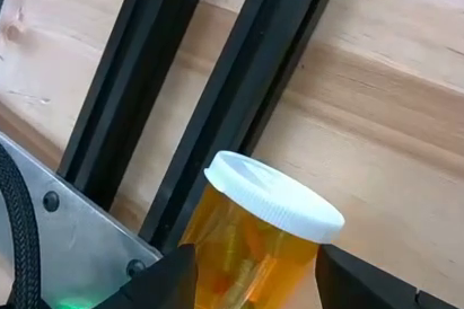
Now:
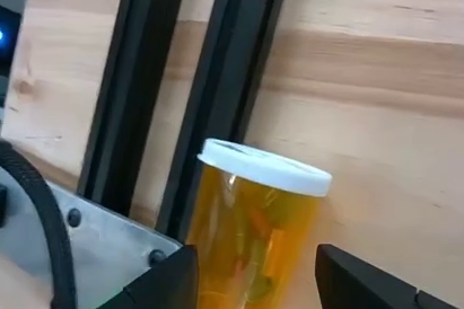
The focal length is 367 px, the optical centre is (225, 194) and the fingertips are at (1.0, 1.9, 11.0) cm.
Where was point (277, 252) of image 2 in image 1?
[265, 278]
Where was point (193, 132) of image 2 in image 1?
[200, 138]
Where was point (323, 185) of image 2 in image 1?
[330, 233]
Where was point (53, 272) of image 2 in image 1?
[15, 257]
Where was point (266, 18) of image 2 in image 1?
[304, 26]
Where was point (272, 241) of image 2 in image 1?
[263, 267]
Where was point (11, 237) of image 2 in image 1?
out of view
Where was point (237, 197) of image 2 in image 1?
[236, 220]
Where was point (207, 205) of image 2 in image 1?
[203, 218]
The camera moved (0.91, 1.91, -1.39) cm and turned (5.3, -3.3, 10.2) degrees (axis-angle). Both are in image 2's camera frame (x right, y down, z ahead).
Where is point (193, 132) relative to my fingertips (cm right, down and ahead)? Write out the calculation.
Match in image 1: (200, 138)
Lens distortion: small
With the camera's turn undone = (200, 138) rotated by (-5.3, 3.3, -10.2) degrees = (215, 176)
Shift in y = 176 − 132 = 44 px
Pixels from centre = 176 − 194 = -18 px
Depth = (focal length × move down − pixels from centre × move ahead) ÷ shift = (367 × 1.91 − (-18) × (-1.39)) ÷ 44 = (700.97 − 25.02) ÷ 44 = 675.95 ÷ 44 = 15.4 cm
Right of the camera = (x − centre x) × depth ÷ focal length = (193 − 225) × 15.4 ÷ 367 = -1.3 cm
Down from the camera = (y − centre y) × depth ÷ focal length = (132 − 194) × 15.4 ÷ 367 = -2.6 cm
Offset = (right, down, depth) − fingertips = (-1.3, -2.6, 15.4) − (1.0, 1.9, 11.0) = (-2.3, -4.5, 4.4) cm
Would closing now pinch that exact spot? no
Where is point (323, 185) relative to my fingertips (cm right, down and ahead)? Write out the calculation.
Match in image 1: (330, 233)
Lens distortion: small
With the camera's turn undone = (330, 233) rotated by (-5.3, 3.3, -10.2) degrees = (363, 247)
Shift in y = 247 − 185 = 62 px
Pixels from centre = 247 − 194 = 53 px
Depth = (focal length × move down − pixels from centre × move ahead) ÷ shift = (367 × 1.91 − 53 × (-1.39)) ÷ 62 = (700.97 − (-73.67)) ÷ 62 = 774.64 ÷ 62 = 12.5 cm
Right of the camera = (x − centre x) × depth ÷ focal length = (323 − 225) × 12.5 ÷ 367 = 3.3 cm
Down from the camera = (y − centre y) × depth ÷ focal length = (185 − 194) × 12.5 ÷ 367 = -0.3 cm
Offset = (right, down, depth) − fingertips = (3.3, -0.3, 12.5) − (1.0, 1.9, 11.0) = (2.3, -2.2, 1.5) cm
Would closing now pinch that exact spot? no
